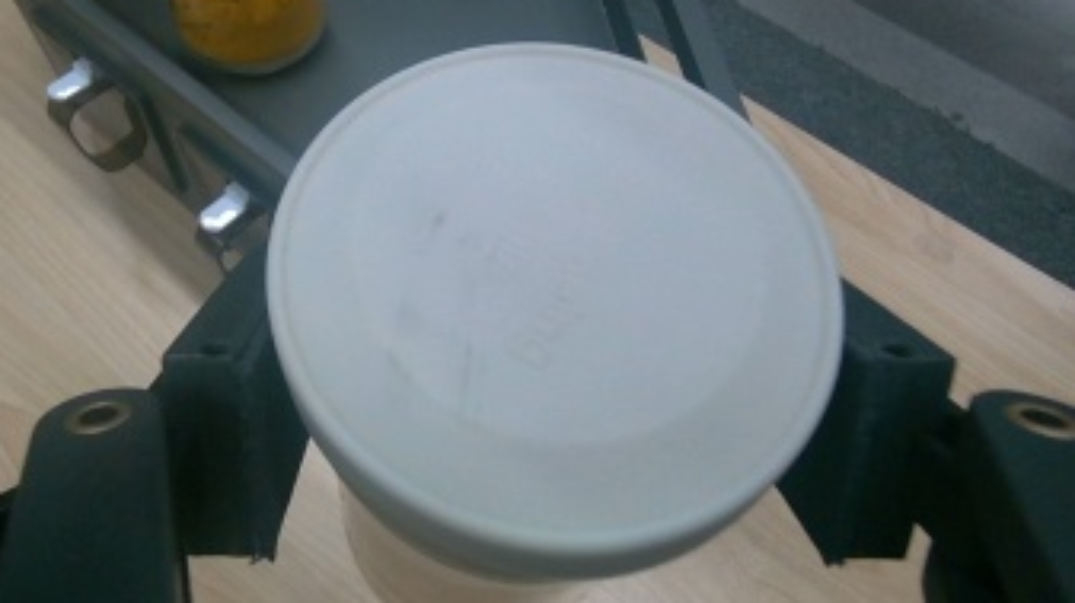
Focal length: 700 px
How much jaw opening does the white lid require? 0.055 metres
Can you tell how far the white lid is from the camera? 0.068 metres
